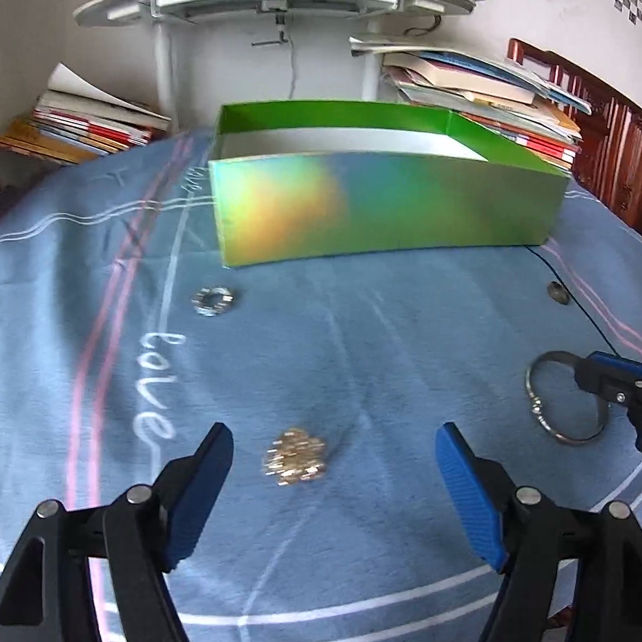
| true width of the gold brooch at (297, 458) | 24 mm |
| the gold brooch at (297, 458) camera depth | 133 mm |
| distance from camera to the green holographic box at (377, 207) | 203 mm |
